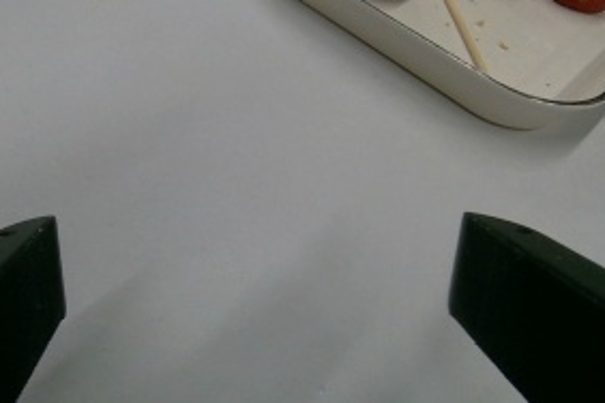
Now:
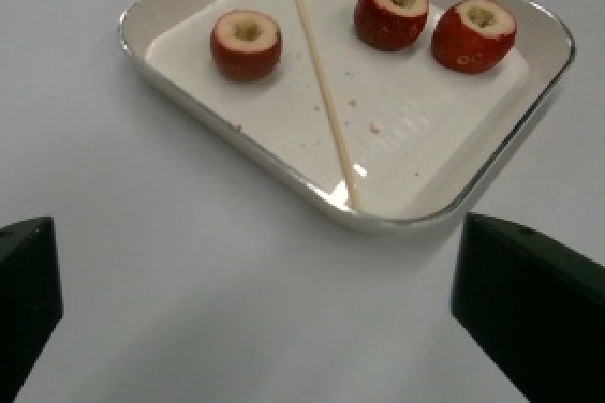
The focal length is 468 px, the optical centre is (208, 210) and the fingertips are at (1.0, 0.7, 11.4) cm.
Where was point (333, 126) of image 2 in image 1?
[465, 39]
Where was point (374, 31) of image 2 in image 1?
out of view
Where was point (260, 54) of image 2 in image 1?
out of view
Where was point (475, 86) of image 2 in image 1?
[593, 23]
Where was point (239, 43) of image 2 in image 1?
out of view
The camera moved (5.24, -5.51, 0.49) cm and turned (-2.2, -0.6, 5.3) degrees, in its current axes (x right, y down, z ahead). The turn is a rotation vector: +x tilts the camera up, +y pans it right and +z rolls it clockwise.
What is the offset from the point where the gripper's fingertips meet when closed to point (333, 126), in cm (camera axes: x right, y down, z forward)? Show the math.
Match in image 1: (465, 39)
Lens distortion: small
Corrected for the turn = (465, 39) rotated by (2.2, 0.6, -5.3) degrees = (457, -7)
Parallax in y = -7 - 126 = -133 px
Pixels from centre = -7 - 210 = -217 px
Depth = (focal length * move down - pixels from centre * move ahead) / parallax = (468 * (-5.51) - (-217) * 0.49) / (-133) = (-2578.68 - (-106.33)) / (-133) = -2472.35 / (-133) = 18.6 cm
Right of the camera = (x - centre x) * depth / focal length = (333 - 208) * 18.6 / 468 = 5.0 cm
Down from the camera = (y - centre y) * depth / focal length = (126 - 210) * 18.6 / 468 = -3.3 cm
Offset = (right, down, depth) - fingertips = (5.0, -3.3, 18.6) - (1.0, 0.7, 11.4) = (4.0, -4.0, 7.2) cm
Between the fingers? no
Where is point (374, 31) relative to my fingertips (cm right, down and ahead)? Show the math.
Match in image 1: out of view, so can't triangulate
Estimated depth ~ 20.1 cm
Right of the camera = (x - centre x) * depth / focal length = (374 - 208) * 20.1 / 468 = 7.1 cm
Down from the camera = (y - centre y) * depth / focal length = (31 - 210) * 20.1 / 468 = -7.7 cm
Offset = (right, down, depth) - fingertips = (7.1, -7.7, 20.1) - (1.0, 0.7, 11.4) = (6.1, -8.4, 8.7) cm
Between the fingers? no
